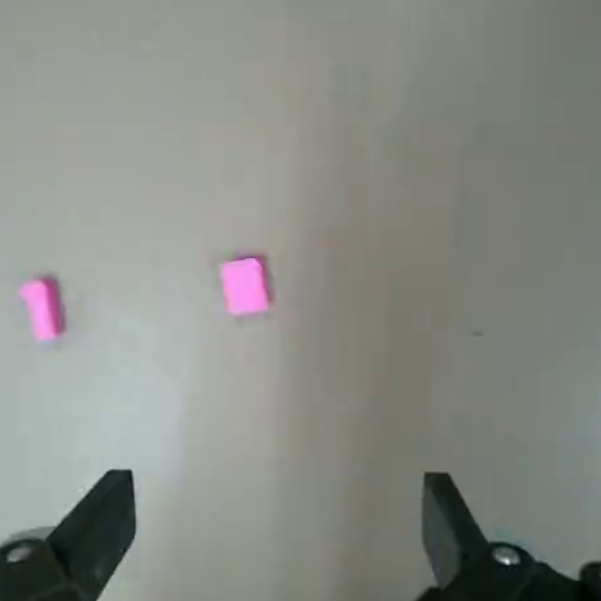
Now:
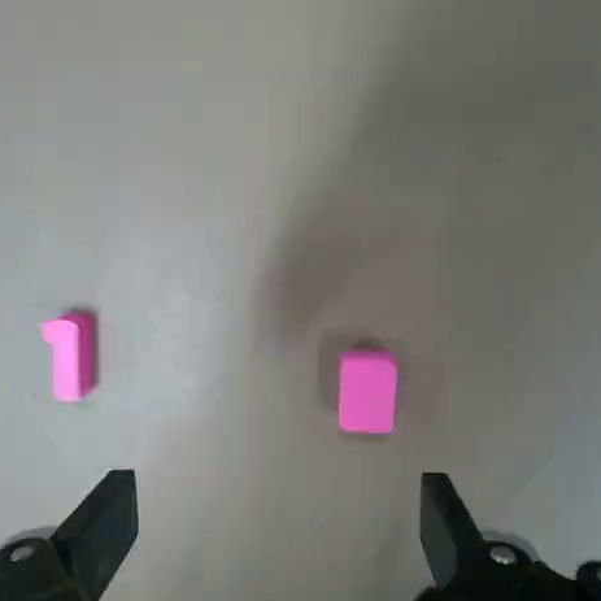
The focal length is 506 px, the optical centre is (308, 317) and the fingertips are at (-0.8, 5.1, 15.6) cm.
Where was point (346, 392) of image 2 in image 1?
[228, 286]
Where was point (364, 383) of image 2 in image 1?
[239, 277]
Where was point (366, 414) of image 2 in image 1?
[246, 299]
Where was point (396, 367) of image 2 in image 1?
[258, 262]
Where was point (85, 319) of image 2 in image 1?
[49, 282]
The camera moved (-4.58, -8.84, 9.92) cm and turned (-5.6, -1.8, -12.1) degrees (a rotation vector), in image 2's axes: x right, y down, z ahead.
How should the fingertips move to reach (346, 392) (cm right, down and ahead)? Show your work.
In image 1: (228, 286)
Lens distortion: small
With the camera's turn undone = (228, 286) rotated by (5.6, 1.8, 12.1) degrees = (257, 222)
Parallax in y = 222 - 392 = -170 px
Pixels from centre = 222 - 317 = -95 px
Depth = (focal length × move down - pixels from centre × move ahead) / parallax = (506 × (-8.84) - (-95) × 9.92) / (-170) = (-4473.04 - (-942.4)) / (-170) = -3530.64 / (-170) = 20.8 cm
Right of the camera = (x - centre x) × depth / focal length = (346 - 308) × 20.8 / 506 = 1.6 cm
Down from the camera = (y - centre y) × depth / focal length = (392 - 317) × 20.8 / 506 = 3.1 cm
From the fingertips = (right, down, depth) - fingertips = (1.6, 3.1, 20.8) - (-0.8, 5.1, 15.6) = (2.4, -2.0, 5.2) cm
Would closing now pinch that exact spot? no
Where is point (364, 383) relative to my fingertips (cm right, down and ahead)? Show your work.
In image 1: (239, 277)
Lens distortion: small
With the camera's turn undone = (239, 277) rotated by (5.6, 1.8, 12.1) degrees = (269, 215)
Parallax in y = 215 - 383 = -168 px
Pixels from centre = 215 - 317 = -102 px
Depth = (focal length × move down - pixels from centre × move ahead) / parallax = (506 × (-8.84) - (-102) × 9.92) / (-168) = (-4473.04 - (-1011.84)) / (-168) = -3461.2 / (-168) = 20.6 cm
Right of the camera = (x - centre x) × depth / focal length = (364 - 308) × 20.6 / 506 = 2.3 cm
Down from the camera = (y - centre y) × depth / focal length = (383 - 317) × 20.6 / 506 = 2.7 cm
From the fingertips = (right, down, depth) - fingertips = (2.3, 2.7, 20.6) - (-0.8, 5.1, 15.6) = (3.1, -2.4, 5.0) cm
Would closing now pinch that exact spot? no
